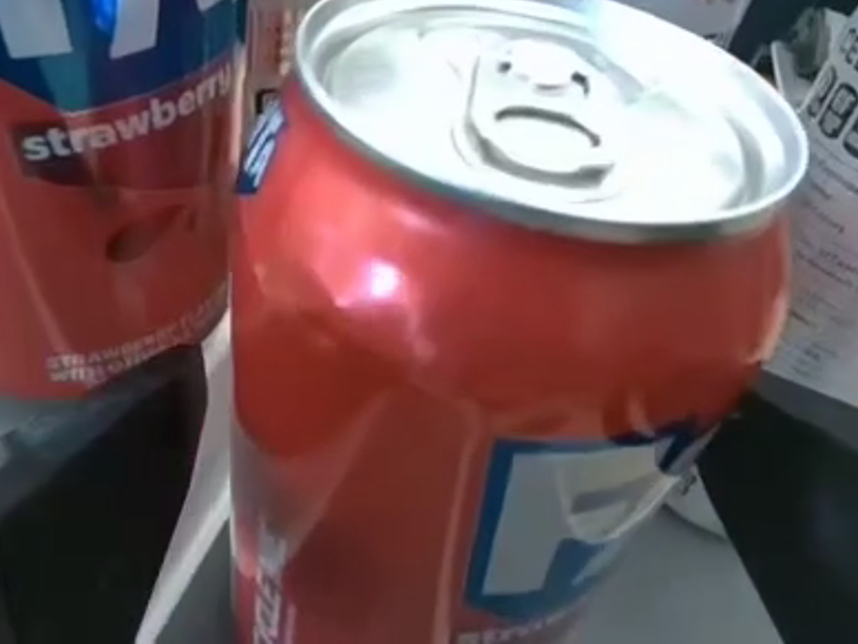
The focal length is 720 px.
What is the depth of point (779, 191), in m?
0.069
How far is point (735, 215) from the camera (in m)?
0.067
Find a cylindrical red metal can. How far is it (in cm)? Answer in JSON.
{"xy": [520, 175], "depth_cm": 6.9}
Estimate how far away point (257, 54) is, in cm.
17.3
